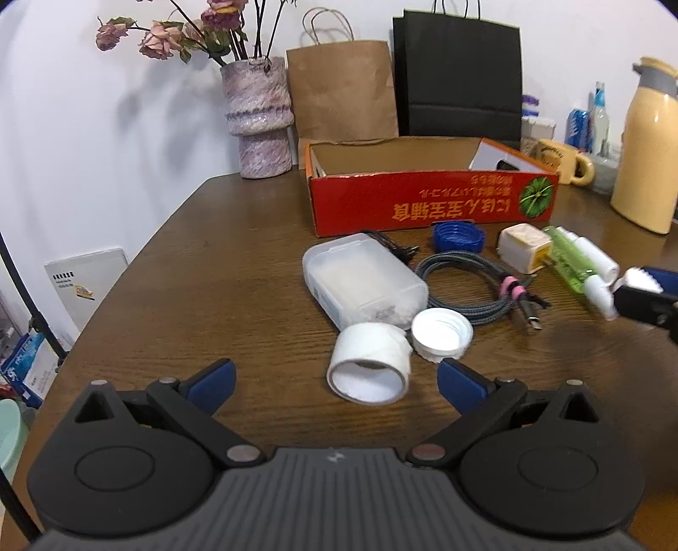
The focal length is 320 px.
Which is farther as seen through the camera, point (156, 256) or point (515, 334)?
point (156, 256)

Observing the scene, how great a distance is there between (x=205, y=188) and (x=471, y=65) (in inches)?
23.13

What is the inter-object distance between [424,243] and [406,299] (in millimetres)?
138

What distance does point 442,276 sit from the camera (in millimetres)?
277

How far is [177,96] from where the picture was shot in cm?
56.8

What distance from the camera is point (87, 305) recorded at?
2.861 feet

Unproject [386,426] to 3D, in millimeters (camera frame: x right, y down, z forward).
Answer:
(28, 82, 165)

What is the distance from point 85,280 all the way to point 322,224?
95.4 cm

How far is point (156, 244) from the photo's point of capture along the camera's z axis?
393 mm

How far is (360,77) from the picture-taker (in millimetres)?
526

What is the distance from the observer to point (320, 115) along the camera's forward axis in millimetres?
572

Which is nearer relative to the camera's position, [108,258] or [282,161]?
[282,161]

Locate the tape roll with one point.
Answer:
(369,369)

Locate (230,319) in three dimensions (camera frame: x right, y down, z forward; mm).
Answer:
(-90, 31, 253)

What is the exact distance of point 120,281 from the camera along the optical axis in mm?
319

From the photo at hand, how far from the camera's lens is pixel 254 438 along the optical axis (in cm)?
16.3

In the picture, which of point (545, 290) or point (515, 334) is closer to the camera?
point (515, 334)

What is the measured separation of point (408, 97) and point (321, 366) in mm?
525
